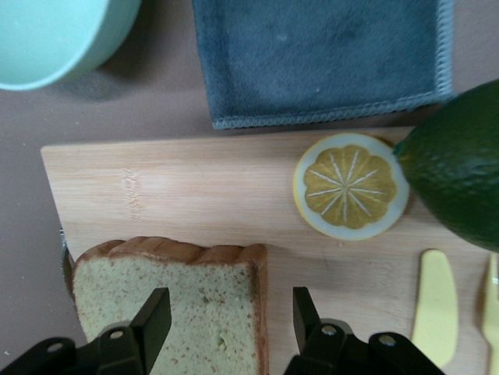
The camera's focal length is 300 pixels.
### Tell me whether the jaws would still fall short of the green bowl at (x=54, y=41) once pushed 4 centimeters along their axis. Write 1 for yes and 0 for no.
0

### What horizontal-and-vertical displacement aligns the gripper with the green bowl at (x=54, y=41) (cm)? Count left and down as positive.
+10.3, -14.3

